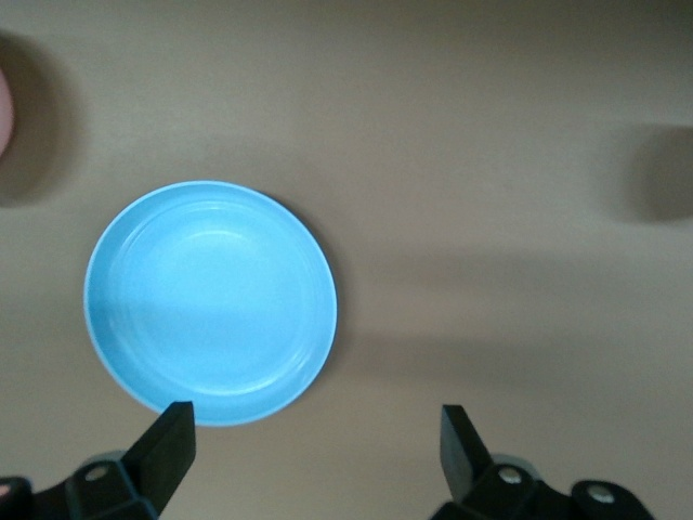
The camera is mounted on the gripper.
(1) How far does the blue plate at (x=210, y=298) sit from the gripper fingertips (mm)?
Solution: Approximately 215 mm.
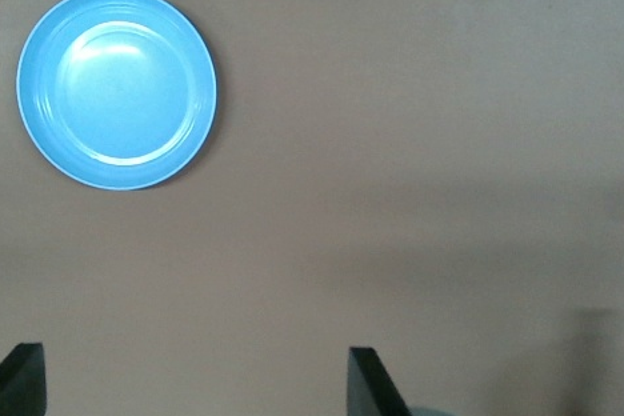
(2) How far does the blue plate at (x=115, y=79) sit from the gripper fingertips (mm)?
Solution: Approximately 410 mm.
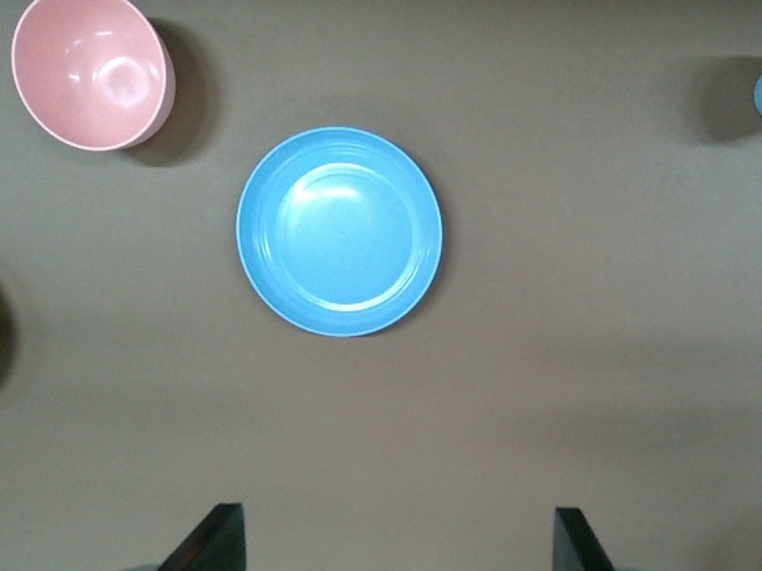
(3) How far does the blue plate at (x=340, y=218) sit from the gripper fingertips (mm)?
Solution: Approximately 406 mm.
